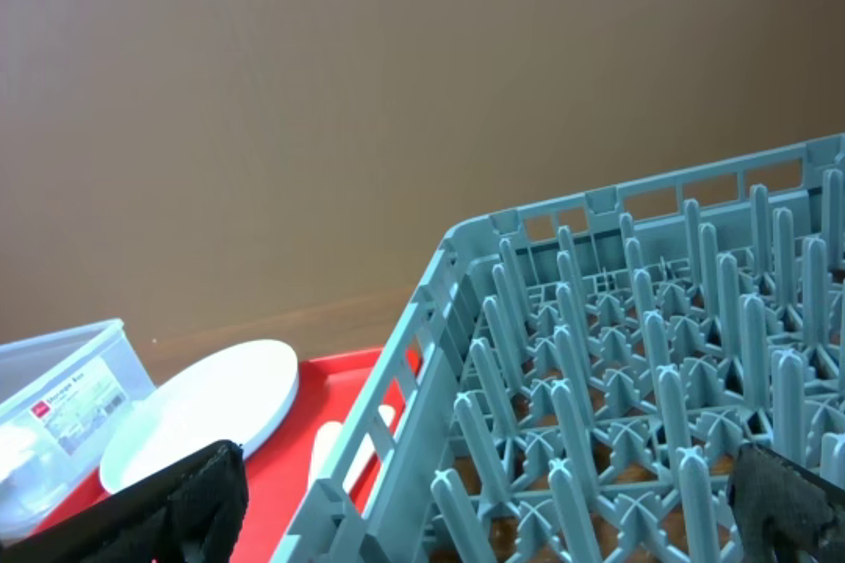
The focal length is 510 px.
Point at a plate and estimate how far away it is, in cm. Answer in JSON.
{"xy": [204, 410], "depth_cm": 49.0}
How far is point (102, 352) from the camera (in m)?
0.50
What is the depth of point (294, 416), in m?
0.46
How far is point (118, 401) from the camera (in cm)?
50.8
